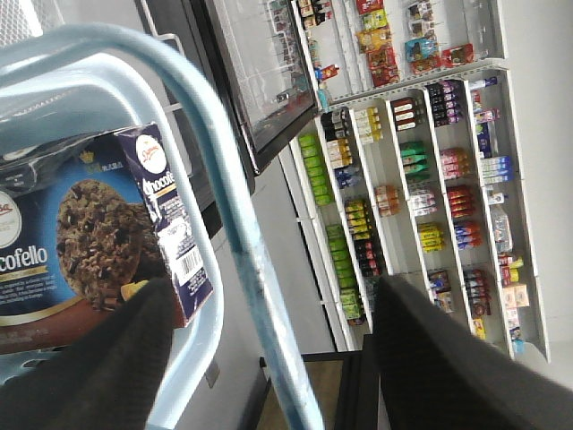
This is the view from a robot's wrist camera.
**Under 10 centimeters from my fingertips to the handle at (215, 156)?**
Yes.

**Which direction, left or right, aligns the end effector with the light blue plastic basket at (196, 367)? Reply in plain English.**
In the photo, the light blue plastic basket at (196, 367) is found to the left of the gripper.

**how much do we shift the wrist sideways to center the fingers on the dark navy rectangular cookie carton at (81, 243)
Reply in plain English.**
Taken left-right from the claw, the dark navy rectangular cookie carton at (81, 243) is located 11.4 centimeters to the left.

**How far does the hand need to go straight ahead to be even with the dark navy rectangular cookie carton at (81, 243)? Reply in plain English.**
Looking down the gripper's axis, the fingertips are behind the dark navy rectangular cookie carton at (81, 243) by 13.6 centimeters.

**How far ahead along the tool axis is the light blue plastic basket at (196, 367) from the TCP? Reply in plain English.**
Along the gripper's pointing direction, the light blue plastic basket at (196, 367) lies ahead of the fingertips by 11.9 centimeters.

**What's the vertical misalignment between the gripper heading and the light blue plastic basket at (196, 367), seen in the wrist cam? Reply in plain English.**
The gripper-frame vertical offset from the gripper line to the light blue plastic basket at (196, 367) comes out to 13.1 centimeters down.

